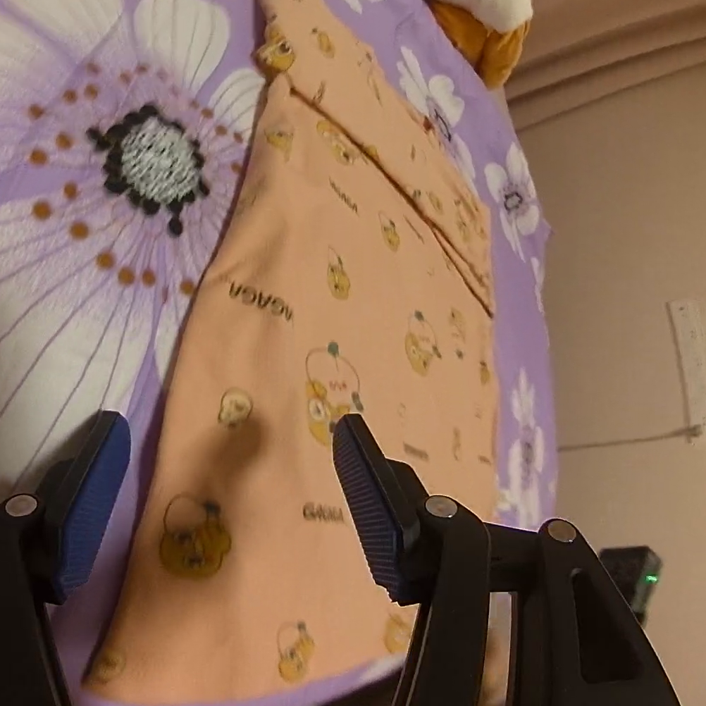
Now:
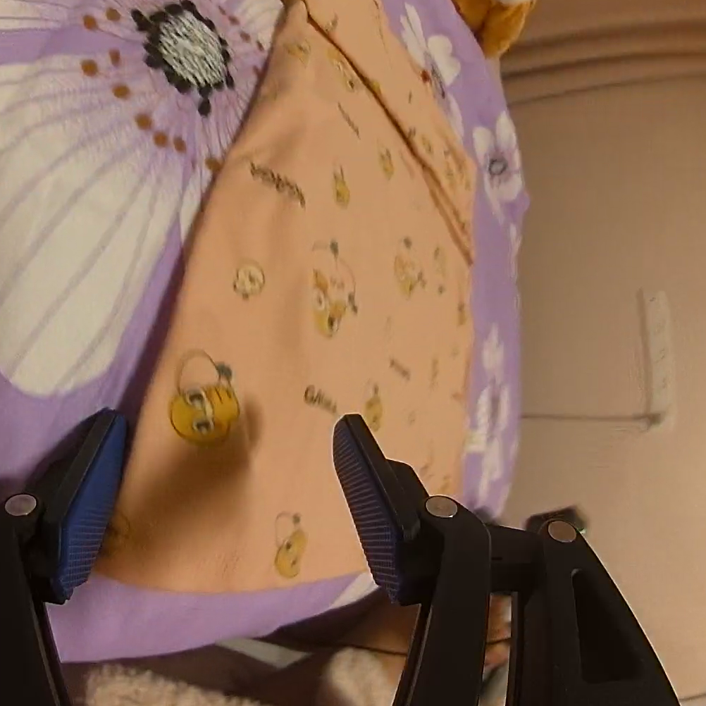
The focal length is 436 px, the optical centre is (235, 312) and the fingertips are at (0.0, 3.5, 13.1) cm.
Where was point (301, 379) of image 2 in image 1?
[299, 496]
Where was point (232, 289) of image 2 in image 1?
[217, 422]
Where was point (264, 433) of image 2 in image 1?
[261, 554]
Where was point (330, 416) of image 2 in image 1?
[335, 523]
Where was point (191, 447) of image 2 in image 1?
[183, 580]
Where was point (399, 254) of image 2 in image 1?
[410, 331]
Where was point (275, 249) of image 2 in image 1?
[263, 371]
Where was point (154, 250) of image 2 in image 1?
[128, 398]
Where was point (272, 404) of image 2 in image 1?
[268, 526]
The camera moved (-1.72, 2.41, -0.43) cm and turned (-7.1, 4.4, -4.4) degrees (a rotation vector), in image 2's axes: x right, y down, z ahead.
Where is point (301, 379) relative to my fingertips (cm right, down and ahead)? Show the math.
Match in image 1: (299, 496)
Lens distortion: too large to triangulate
Depth by eye: about 15.5 cm
Right of the camera = (x - centre x) * depth / focal length = (301 - 235) * 15.5 / 436 = 2.3 cm
Down from the camera = (y - centre y) * depth / focal length = (379 - 312) * 15.5 / 436 = 2.4 cm
From the fingertips = (right, down, depth) - fingertips = (2.3, 2.4, 15.5) - (0.0, 3.5, 13.1) = (2.3, -1.1, 2.4) cm
Would closing now pinch that exact spot? no
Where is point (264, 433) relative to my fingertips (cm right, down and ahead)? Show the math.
Match in image 1: (261, 554)
Lens distortion: too large to triangulate
Depth by eye: about 13.5 cm
Right of the camera: about 0.9 cm
Down from the camera: about 3.9 cm
From the fingertips = (right, down, depth) - fingertips = (0.9, 3.9, 13.5) - (0.0, 3.5, 13.1) = (0.9, 0.4, 0.4) cm
Would closing now pinch that exact spot? yes
